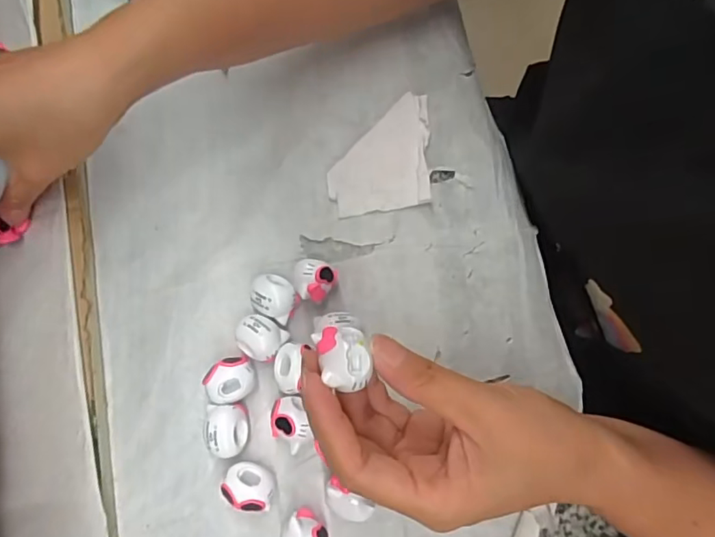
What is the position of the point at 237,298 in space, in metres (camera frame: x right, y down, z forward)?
(-0.066, 0.017, 0.297)

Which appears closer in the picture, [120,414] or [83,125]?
[83,125]

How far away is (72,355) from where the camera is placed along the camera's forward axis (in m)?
0.274

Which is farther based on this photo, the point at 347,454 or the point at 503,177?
the point at 503,177

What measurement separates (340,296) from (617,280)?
14.0 centimetres

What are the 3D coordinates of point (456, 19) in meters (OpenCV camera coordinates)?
(0.060, -0.151, 0.329)

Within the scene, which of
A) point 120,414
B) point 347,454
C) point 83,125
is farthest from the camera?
point 120,414

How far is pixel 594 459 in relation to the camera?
0.692 ft

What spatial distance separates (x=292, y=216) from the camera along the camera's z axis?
308 mm

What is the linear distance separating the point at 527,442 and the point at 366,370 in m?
0.065

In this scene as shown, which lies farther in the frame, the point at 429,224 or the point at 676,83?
the point at 429,224

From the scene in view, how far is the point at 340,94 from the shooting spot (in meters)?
0.325

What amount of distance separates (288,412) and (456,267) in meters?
0.118

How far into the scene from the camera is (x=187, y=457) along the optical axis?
28.0 cm

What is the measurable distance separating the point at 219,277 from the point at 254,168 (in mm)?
67

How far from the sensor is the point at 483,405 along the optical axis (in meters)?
0.204

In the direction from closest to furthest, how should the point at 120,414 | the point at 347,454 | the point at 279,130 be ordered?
the point at 347,454 < the point at 120,414 < the point at 279,130

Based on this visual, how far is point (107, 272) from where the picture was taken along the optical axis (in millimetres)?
306

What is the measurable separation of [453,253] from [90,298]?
0.657 ft

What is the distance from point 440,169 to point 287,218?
0.304 ft

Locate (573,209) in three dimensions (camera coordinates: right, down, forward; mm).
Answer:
(105, -28, 264)

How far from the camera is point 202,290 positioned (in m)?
0.298

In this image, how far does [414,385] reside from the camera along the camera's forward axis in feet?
0.679
